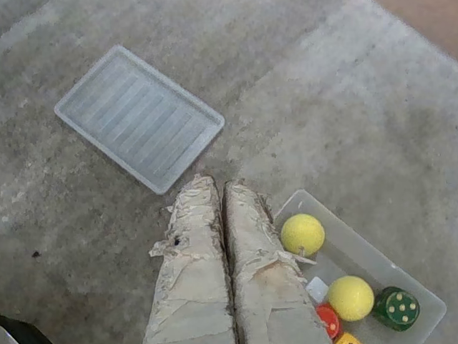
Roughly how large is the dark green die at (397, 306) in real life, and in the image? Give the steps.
Physical size ~ 5.5 cm
Opposite edges: (387, 326), (405, 291)
Size in pixels = sqrt((405 - 387)**2 + (326 - 291)**2) = 39 px
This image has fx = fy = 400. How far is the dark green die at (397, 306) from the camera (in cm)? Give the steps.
Distance from the camera = focal length * physical size / size in pixels = 400 * 5.5 / 39 = 56.4 cm
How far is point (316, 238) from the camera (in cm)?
58.9
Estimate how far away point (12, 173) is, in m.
0.706
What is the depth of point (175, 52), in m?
0.753
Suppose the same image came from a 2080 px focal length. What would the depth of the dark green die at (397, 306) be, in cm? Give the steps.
Distance from the camera = focal length * physical size / size in pixels = 2080 * 5.5 / 39 = 293.3 cm
